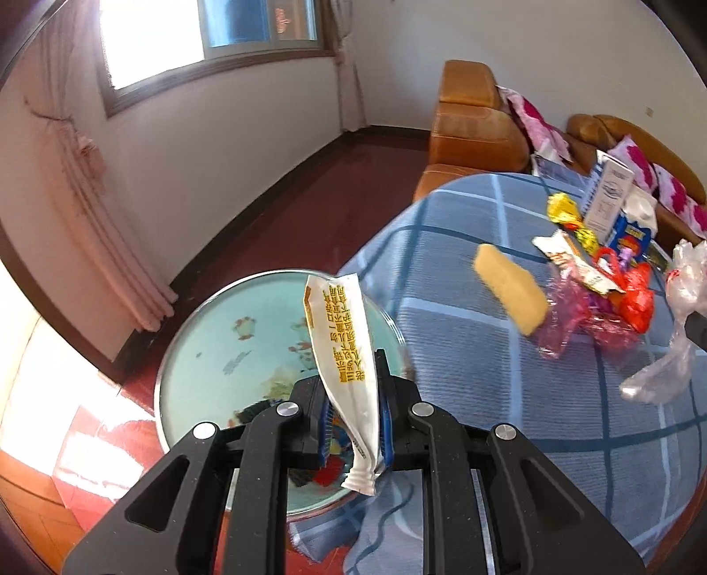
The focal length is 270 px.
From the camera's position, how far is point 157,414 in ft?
0.561

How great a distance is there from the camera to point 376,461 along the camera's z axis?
0.250 ft

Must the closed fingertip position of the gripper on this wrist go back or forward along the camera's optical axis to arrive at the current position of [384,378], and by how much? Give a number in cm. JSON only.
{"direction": "back", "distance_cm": 3.6}

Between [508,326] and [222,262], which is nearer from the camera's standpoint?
[508,326]

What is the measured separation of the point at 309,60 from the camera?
4.513 feet

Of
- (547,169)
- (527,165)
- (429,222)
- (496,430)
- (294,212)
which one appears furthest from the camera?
(294,212)

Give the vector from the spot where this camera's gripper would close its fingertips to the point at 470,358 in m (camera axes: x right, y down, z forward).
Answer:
(0.085, 0.015, 0.052)

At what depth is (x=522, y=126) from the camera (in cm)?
97.6

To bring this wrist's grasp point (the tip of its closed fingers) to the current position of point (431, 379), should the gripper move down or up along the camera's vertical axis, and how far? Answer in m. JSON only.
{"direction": "down", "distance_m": 0.026}

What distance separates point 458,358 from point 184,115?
1247 millimetres

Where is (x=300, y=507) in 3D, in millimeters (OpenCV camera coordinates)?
(-34, 138, 130)

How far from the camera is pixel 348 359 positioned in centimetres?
9.4

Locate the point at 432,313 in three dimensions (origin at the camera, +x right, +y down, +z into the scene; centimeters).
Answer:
(6.3, 1.9, 21.2)

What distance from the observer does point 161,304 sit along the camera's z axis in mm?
813

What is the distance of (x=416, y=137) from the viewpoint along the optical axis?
224.2cm

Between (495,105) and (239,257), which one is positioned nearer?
(495,105)

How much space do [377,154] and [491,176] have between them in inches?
76.82

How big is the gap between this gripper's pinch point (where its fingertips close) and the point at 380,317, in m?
0.087

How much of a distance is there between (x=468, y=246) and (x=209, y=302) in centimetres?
27.4

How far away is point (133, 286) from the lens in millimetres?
698

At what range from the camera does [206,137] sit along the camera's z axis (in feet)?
3.110

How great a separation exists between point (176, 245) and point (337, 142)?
5.494 feet

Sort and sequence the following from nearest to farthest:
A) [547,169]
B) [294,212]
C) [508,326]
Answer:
1. [508,326]
2. [547,169]
3. [294,212]

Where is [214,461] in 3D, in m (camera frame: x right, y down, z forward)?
(-0.037, 0.045, 0.055)

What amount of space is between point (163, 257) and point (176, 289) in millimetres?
163

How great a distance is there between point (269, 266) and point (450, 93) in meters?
1.189

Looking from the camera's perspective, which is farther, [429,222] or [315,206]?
[315,206]
